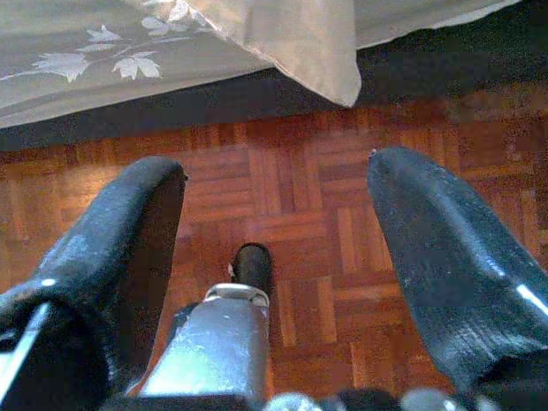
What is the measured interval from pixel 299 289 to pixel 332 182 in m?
0.22

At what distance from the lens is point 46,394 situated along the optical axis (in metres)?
0.05

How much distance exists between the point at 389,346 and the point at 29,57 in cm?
70.7

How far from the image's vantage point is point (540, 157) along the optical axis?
2.211 ft

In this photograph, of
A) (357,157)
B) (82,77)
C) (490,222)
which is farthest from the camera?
(357,157)

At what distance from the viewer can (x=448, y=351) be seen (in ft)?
0.22

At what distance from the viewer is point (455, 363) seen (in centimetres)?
6.4

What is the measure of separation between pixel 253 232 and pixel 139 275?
0.62 m

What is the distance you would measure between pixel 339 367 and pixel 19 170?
74.1 centimetres

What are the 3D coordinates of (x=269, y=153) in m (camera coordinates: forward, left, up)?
(0.667, 0.008, 0.099)

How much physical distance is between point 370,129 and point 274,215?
24.4 centimetres

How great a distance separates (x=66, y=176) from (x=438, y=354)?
754 mm

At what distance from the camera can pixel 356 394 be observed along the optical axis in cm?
5.1

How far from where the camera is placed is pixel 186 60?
33.8 centimetres

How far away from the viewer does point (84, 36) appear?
0.853 feet

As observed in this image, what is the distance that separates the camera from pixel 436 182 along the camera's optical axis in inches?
2.83

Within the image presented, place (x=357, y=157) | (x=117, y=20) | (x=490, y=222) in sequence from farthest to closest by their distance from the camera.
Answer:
1. (x=357, y=157)
2. (x=117, y=20)
3. (x=490, y=222)

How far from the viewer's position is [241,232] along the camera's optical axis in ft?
2.24

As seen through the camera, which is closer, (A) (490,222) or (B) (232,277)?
(A) (490,222)

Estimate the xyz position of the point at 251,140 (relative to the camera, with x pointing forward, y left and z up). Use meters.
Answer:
(0.664, 0.042, 0.122)

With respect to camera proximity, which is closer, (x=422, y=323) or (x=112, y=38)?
(x=422, y=323)

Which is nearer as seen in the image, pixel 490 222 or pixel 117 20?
pixel 490 222

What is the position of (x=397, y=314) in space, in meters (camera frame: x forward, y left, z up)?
(0.681, -0.240, -0.211)
